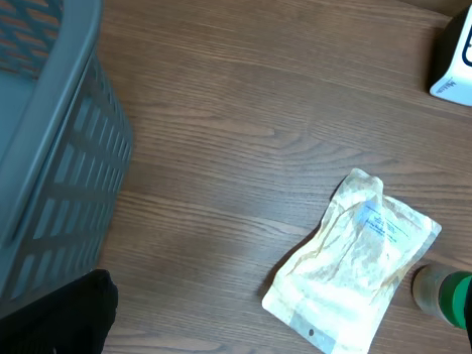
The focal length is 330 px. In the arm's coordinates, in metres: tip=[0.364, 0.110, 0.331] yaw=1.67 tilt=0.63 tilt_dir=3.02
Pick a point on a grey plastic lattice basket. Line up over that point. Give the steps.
Grey plastic lattice basket: at (42, 135)
Going straight down, the gripper lands at: (231, 239)
Error right in the image ≈ -0.104 m
Error up in the image ≈ 0.061 m
Image right, in the arm's axes = (cos(yaw), sin(yaw)) = (cos(1.67), sin(1.67)) = (-0.099, 0.995)
Image up, in the arm's axes = (-sin(yaw), cos(yaw)) = (-0.995, -0.099)
Move = error right × image right + error up × image up = -0.104 × (-0.099, 0.995) + 0.061 × (-0.995, -0.099) = (-0.050, -0.110) m
Target = tip + move = (0.364, 0.110) + (-0.050, -0.110) = (0.314, 0.000) m
Length of the move = √((-0.050)² + (-0.110)²) = 0.121 m
Lined up to begin with (within 0.02 m)? 0.121 ≥ 0.02, so no
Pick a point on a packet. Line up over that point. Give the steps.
Packet: at (329, 295)
Going straight down, the gripper lands at: (231, 239)
Error right in the image ≈ 0.124 m
Error up in the image ≈ -0.068 m
Image right, in the arm's axes = (cos(yaw), sin(yaw)) = (cos(1.67), sin(1.67)) = (-0.099, 0.995)
Image up, in the arm's axes = (-sin(yaw), cos(yaw)) = (-0.995, -0.099)
Move = error right × image right + error up × image up = 0.124 × (-0.099, 0.995) + (-0.068) × (-0.995, -0.099) = (0.055, 0.130) m
Target = tip + move = (0.364, 0.110) + (0.055, 0.130) = (0.419, 0.240) m
Length of the move = √(0.055² + 0.130²) = 0.141 m
Lined up to begin with (within 0.02 m)? 0.141 ≥ 0.02, so no
